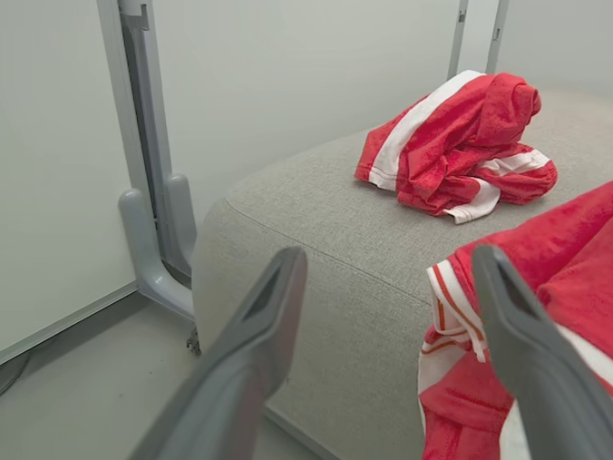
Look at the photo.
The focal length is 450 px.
Camera-to-surface at x=93, y=337 range (m)?
Answer: 0.832 metres
what is distance of the surface at x=392, y=107 to the camera
(Unit: m)
Answer: 1.279 metres
Measure the surface at x=430, y=8 to the surface at x=396, y=190, straight line. (Unit: m)
Answer: 1.008 metres
Between the surface at x=294, y=113 and the surface at x=93, y=366, what's the distance (m)?
Answer: 0.592 metres
Quick sanity check: the surface at x=296, y=228 more than 0.3 metres out from the camera? True or false?
Answer: true
What's the depth to the surface at x=396, y=190 (m)?
Answer: 0.470 metres
